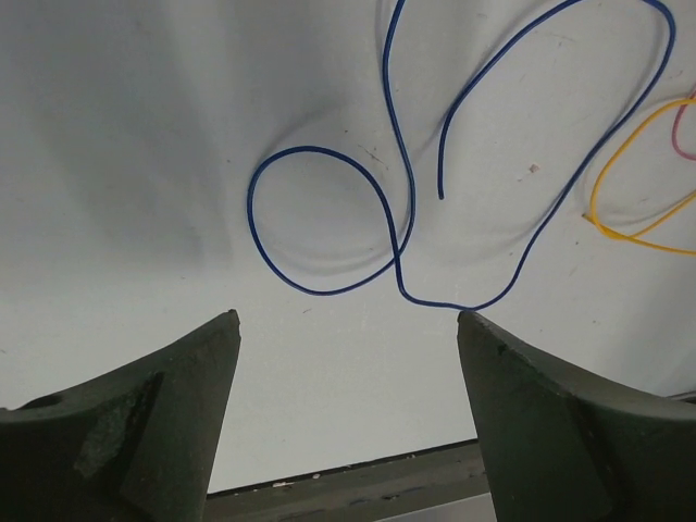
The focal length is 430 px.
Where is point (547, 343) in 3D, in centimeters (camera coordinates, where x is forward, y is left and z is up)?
(27.2, -12.6, -5.1)

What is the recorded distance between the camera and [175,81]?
0.121m

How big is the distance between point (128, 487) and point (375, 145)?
0.121m

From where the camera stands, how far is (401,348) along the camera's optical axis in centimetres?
23.6

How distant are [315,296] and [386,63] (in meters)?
0.102

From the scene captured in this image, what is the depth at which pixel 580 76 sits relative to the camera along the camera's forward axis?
0.152 meters

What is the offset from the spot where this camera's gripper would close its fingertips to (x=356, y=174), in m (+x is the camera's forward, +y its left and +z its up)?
(0.007, -0.003, 0.051)

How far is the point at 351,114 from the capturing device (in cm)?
14.0

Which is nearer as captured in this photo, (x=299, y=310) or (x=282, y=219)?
(x=282, y=219)

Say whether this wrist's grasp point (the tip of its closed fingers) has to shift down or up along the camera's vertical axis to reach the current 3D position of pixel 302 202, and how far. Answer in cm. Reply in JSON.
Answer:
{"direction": "up", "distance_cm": 4.1}

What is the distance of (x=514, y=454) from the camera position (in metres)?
0.097

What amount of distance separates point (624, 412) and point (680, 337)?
1.091 ft

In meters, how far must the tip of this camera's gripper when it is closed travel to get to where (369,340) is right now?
0.079

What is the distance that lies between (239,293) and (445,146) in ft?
0.334

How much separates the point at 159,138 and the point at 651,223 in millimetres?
232

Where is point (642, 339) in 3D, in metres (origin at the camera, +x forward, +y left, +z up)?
(0.303, -0.209, -0.054)

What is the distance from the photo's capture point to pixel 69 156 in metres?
0.127

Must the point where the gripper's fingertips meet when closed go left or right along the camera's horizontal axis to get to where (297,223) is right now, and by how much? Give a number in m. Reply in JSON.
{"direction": "left", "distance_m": 0.019}

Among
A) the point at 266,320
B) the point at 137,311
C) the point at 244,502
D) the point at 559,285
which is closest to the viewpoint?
the point at 137,311

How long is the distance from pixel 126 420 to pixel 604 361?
33.0cm

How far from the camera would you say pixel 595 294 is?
0.812 feet

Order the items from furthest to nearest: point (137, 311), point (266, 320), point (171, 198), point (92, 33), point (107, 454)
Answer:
point (266, 320) → point (137, 311) → point (171, 198) → point (92, 33) → point (107, 454)

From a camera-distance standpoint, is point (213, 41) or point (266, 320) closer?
point (213, 41)

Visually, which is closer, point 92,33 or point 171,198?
point 92,33

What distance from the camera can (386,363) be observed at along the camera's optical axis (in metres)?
0.242

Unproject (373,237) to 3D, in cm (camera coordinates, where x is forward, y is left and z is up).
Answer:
(17.8, -0.9, 1.1)

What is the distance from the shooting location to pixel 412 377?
0.851 feet
